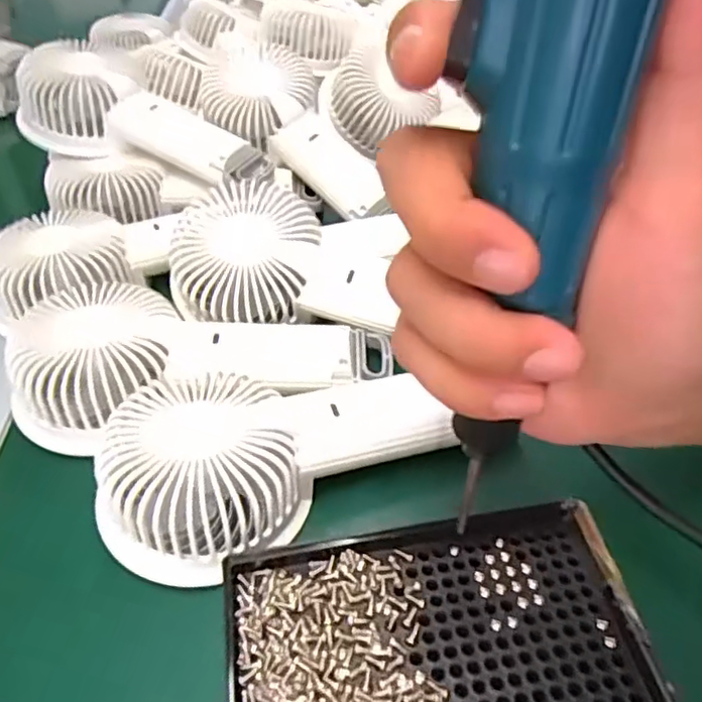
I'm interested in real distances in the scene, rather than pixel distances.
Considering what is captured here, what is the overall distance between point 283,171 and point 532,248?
1.032 feet

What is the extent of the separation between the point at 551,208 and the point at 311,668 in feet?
0.532

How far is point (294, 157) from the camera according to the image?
418mm

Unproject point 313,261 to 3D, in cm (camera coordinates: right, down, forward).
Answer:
(-1.9, -4.5, 32.1)

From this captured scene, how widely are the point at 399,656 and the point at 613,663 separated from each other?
71 mm

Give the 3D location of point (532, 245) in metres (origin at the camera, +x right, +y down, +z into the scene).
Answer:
(0.041, -0.024, 0.143)

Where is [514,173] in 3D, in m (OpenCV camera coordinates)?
(0.037, -0.040, 0.142)

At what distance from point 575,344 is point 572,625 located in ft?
0.388

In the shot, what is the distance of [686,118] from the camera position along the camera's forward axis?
0.453 feet

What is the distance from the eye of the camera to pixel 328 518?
26.9 centimetres

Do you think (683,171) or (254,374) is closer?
(683,171)

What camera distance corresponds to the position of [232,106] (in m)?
0.413

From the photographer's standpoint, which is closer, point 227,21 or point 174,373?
point 174,373

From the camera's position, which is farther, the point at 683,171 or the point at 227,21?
the point at 227,21

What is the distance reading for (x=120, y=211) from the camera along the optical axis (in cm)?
40.7

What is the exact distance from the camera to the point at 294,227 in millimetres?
323

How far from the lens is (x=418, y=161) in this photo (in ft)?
0.496

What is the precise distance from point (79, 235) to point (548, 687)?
317mm

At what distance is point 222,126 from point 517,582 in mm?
332

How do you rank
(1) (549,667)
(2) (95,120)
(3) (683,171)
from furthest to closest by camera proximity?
(2) (95,120), (1) (549,667), (3) (683,171)

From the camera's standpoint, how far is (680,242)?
5.76 inches

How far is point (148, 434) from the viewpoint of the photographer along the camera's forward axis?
0.802 feet

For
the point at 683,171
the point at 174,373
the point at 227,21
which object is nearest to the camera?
the point at 683,171
